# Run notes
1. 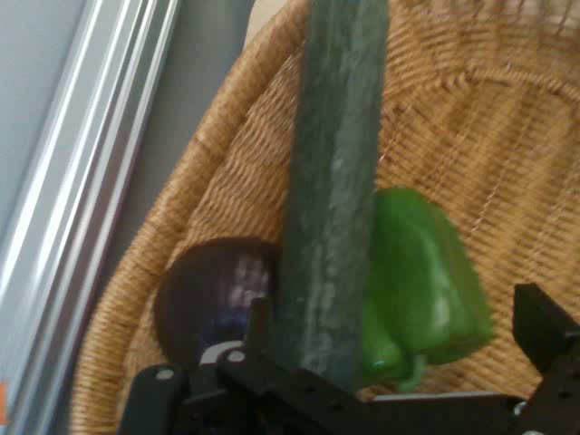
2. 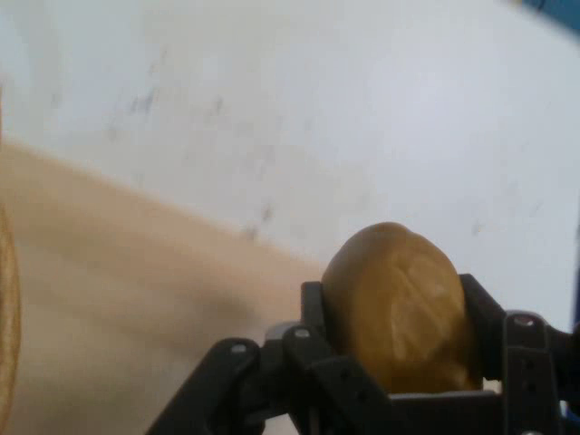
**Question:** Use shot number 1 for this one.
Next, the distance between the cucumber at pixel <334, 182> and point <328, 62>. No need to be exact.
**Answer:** 39 millimeters

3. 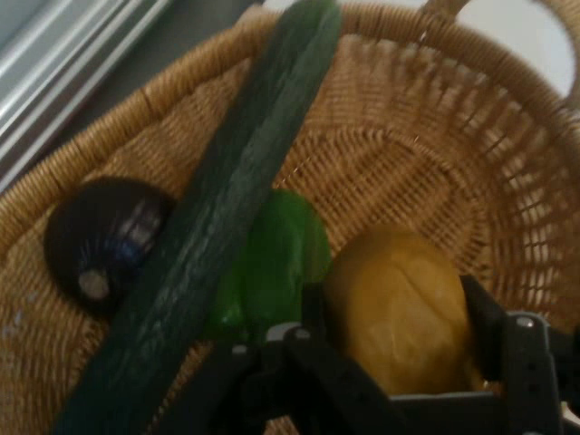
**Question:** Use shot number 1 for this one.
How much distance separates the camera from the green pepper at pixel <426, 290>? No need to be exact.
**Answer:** 193 millimeters

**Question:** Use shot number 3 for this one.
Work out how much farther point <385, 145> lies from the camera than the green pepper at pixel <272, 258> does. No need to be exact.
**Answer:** 71 millimeters

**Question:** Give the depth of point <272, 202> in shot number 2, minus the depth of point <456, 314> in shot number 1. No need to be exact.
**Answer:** 132 millimeters

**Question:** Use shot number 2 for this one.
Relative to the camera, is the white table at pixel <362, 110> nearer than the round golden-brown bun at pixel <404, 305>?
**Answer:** no

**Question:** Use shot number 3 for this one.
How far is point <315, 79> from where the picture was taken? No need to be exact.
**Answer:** 229 millimeters

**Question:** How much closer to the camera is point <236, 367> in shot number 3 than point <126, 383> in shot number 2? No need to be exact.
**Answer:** 133 millimeters

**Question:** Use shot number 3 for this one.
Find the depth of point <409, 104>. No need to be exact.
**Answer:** 302 millimeters

